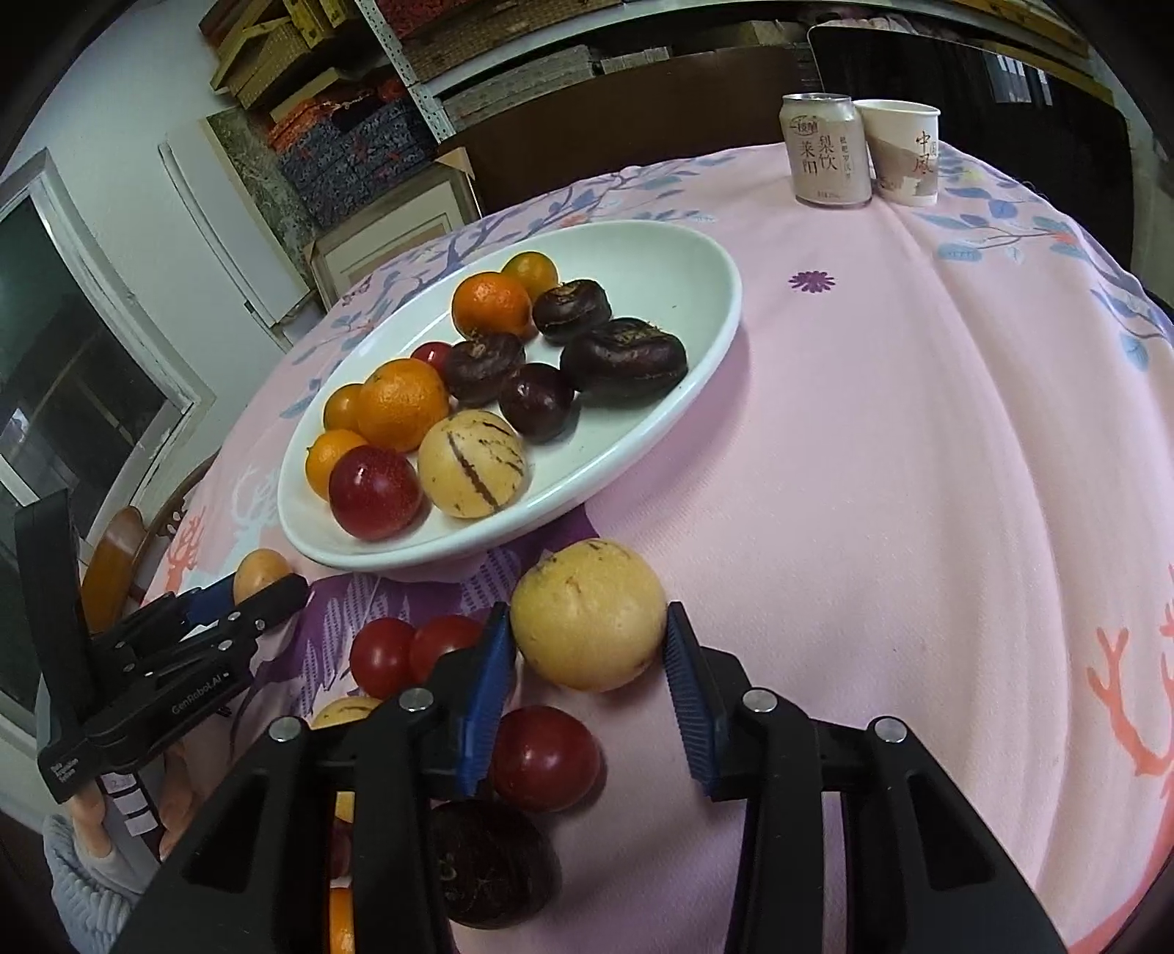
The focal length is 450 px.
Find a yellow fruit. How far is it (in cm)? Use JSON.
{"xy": [587, 613], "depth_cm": 10.5}
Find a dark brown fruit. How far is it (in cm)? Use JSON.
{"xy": [486, 867], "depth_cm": 8.3}
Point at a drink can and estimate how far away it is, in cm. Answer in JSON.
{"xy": [821, 152], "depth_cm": 21.5}
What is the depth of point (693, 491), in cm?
15.2
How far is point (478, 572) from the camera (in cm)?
16.3
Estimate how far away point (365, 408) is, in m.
0.191
